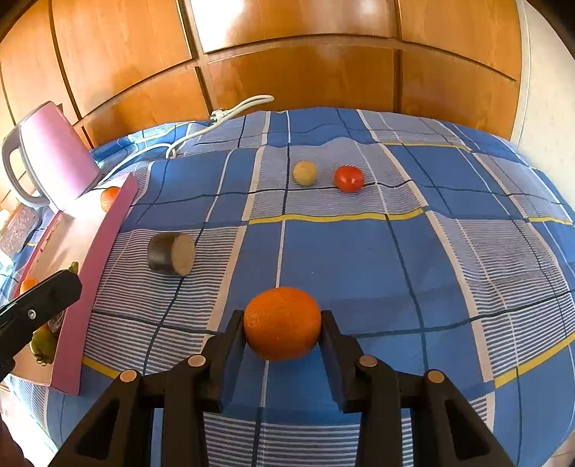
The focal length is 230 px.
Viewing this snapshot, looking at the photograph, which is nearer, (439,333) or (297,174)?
(439,333)

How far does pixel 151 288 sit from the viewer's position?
16.6 centimetres

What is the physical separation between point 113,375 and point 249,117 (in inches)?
16.97

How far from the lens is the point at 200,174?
0.280 meters

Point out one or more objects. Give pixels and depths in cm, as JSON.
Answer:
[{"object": "tomato", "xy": [349, 178], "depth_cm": 21.6}, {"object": "orange", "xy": [282, 323], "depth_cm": 9.5}, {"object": "yellowish fruit", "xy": [304, 173], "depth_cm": 23.5}, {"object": "pink tray", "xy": [92, 277], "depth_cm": 16.4}, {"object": "blue checked cloth", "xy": [457, 254], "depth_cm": 14.9}]

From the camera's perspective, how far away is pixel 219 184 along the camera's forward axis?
262 mm

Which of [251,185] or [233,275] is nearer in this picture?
[233,275]

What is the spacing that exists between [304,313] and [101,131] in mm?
669

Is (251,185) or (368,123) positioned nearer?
(251,185)

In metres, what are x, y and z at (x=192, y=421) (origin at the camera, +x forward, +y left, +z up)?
(0.045, 0.026, -0.051)

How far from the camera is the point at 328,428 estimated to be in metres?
0.086

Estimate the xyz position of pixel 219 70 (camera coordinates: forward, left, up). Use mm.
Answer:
(367, 129, 329)

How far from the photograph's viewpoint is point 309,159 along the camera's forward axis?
0.913ft

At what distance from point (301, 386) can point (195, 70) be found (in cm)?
52.7

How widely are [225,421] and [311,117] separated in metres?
0.421

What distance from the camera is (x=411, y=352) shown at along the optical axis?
4.22 inches

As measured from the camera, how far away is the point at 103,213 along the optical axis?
0.262 meters

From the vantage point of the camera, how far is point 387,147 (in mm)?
286
